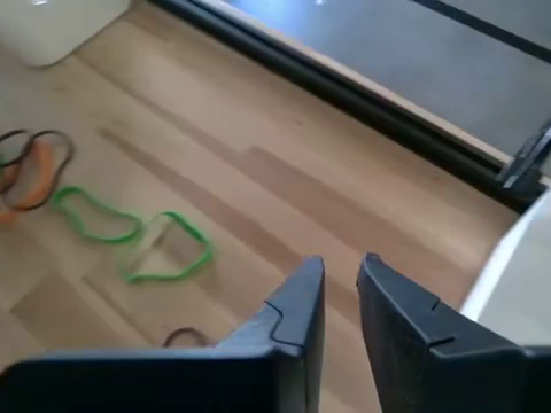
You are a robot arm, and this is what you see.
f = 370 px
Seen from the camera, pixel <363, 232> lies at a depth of 27.0 cm.
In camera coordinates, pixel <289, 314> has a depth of 6.8 cm.
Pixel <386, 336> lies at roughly 7.5 cm from the camera.
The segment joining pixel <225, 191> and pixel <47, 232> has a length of 13.5 cm.
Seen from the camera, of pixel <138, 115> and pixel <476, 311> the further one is pixel <138, 115>.
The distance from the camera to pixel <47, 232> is 29.3 cm.
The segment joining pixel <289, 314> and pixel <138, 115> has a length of 30.8 cm.
